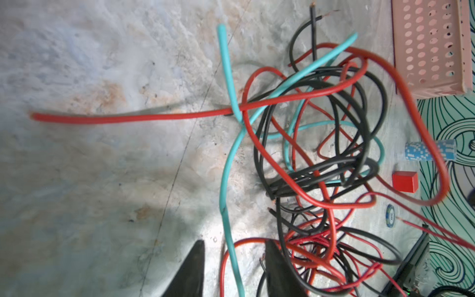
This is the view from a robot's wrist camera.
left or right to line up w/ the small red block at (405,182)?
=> right
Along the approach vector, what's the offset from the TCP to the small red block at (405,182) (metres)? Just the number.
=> 0.192
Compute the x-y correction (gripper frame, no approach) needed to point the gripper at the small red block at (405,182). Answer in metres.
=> 0.323 to the right / 0.100 down
